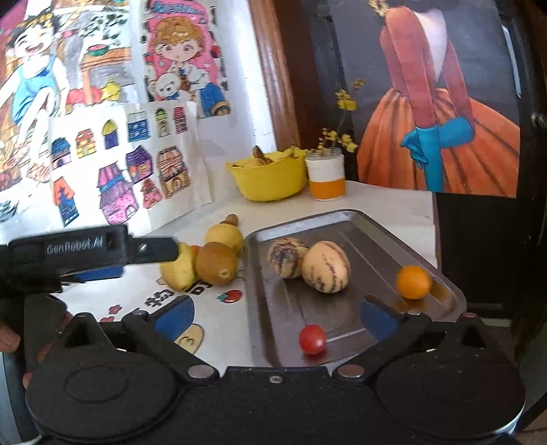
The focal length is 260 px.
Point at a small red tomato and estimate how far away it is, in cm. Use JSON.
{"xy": [312, 339], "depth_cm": 19.0}
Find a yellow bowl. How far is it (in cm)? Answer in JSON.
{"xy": [269, 178], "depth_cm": 54.1}
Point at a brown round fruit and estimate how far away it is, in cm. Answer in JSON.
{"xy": [215, 263], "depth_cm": 30.2}
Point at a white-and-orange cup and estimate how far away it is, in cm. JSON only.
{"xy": [325, 176], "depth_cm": 51.7}
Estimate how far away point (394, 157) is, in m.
0.744
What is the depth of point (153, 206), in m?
0.460
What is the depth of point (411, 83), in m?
0.600
